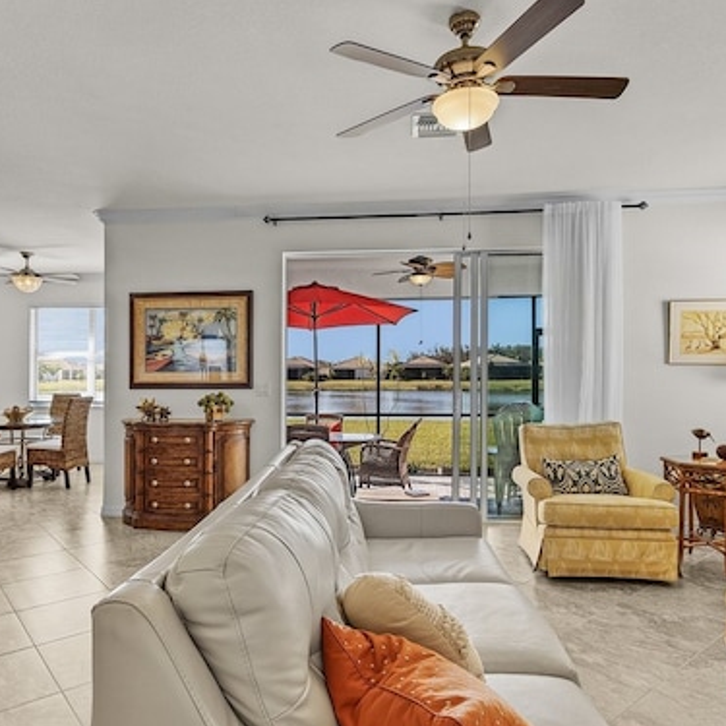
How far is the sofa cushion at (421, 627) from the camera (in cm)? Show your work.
Endpoints: (338, 599), (480, 657)
Real span ≈ 34.6 cm
Span in the image = √((480 - 338)² + (657 - 599)²) = 153 px
Focal length ≈ 620 px
Distance = focal length × real span / span in the image = 620 × 34.6 / 153 = 140.2 cm
